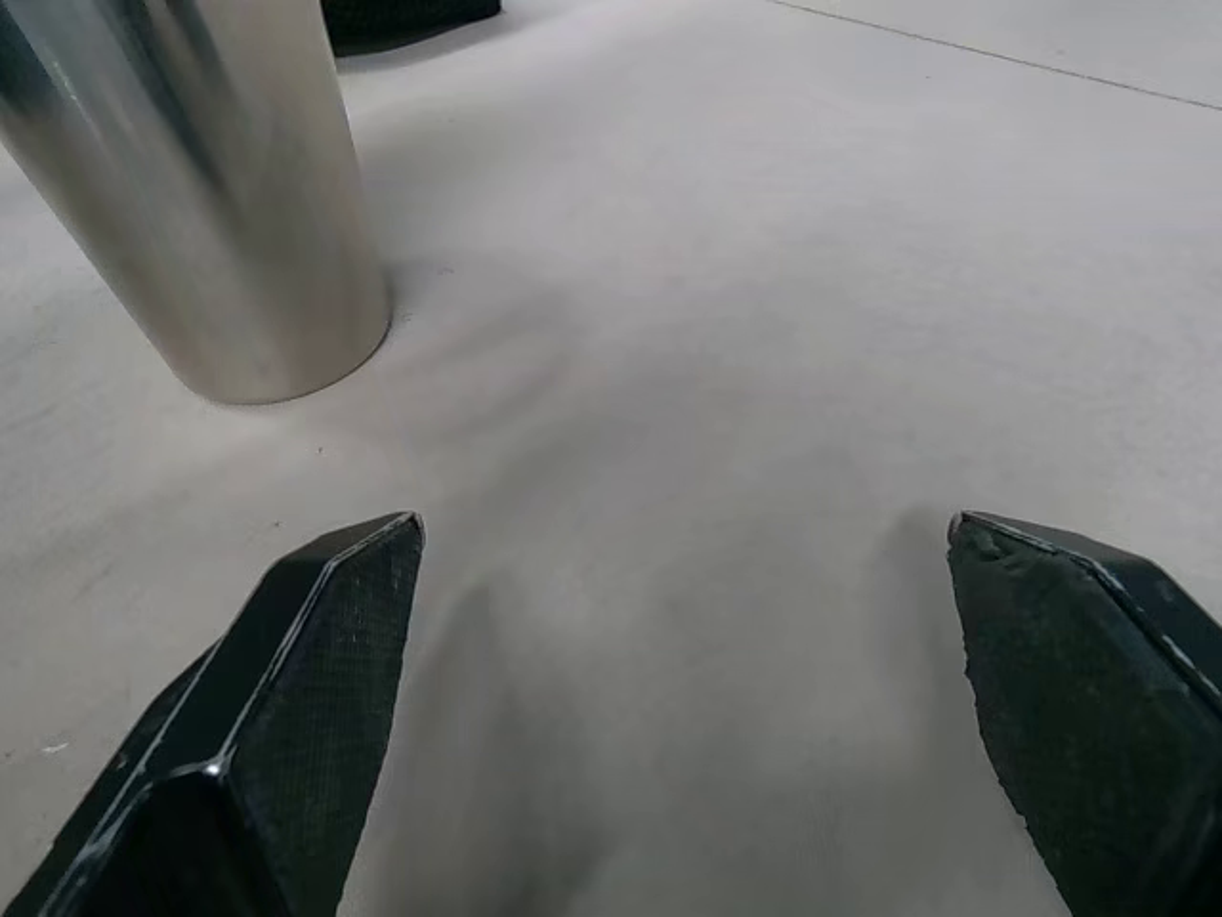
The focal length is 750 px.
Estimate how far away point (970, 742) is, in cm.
9.7
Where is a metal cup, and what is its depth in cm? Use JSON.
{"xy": [176, 125], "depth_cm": 11.5}
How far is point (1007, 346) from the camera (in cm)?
15.4
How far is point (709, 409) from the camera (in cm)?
14.7
